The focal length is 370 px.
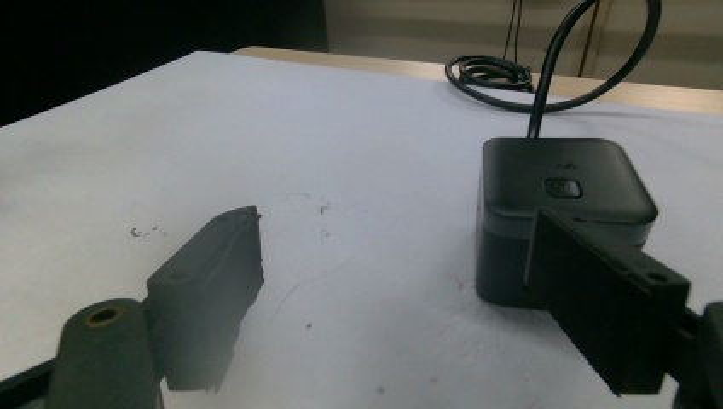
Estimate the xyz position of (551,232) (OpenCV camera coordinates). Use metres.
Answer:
(0.043, 0.006, 0.084)

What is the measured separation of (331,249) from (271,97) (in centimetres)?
25.8

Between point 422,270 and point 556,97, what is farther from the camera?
point 556,97

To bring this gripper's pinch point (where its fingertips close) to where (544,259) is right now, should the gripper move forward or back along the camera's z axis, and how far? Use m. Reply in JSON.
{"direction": "back", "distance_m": 0.026}

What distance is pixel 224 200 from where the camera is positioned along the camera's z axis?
27.0 cm

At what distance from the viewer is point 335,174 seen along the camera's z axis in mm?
277

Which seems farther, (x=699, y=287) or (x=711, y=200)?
(x=711, y=200)

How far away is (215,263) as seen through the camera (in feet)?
0.243

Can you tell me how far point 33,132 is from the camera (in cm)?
43.5

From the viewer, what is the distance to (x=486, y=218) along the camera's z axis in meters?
0.147

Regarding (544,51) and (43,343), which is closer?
(43,343)

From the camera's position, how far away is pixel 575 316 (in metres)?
0.076

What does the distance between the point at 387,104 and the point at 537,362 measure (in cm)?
27.0

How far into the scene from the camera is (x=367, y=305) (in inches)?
7.14

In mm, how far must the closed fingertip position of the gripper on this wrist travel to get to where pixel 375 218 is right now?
119

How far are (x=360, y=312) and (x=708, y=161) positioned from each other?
24.3cm

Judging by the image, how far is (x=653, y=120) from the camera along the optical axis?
27.9 cm

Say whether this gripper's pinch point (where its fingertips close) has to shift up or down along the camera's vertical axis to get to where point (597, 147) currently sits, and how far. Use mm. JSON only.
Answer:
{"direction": "up", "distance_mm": 32}

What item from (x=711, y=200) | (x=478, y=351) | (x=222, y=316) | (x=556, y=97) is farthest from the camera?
(x=556, y=97)

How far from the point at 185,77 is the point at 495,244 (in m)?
0.519

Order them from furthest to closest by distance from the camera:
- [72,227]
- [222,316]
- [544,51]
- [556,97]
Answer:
[544,51] > [556,97] > [72,227] > [222,316]

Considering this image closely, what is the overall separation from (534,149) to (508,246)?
0.050 m

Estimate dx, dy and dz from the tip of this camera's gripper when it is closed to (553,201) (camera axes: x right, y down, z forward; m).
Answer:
(0.064, -0.007, 0.027)

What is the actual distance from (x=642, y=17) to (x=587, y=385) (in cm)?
136.4

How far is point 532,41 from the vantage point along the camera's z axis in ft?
4.211

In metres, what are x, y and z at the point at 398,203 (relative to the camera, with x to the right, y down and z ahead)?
(0.024, 0.000, 0.241)

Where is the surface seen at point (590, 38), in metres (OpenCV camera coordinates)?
(0.742, -0.536, 1.187)
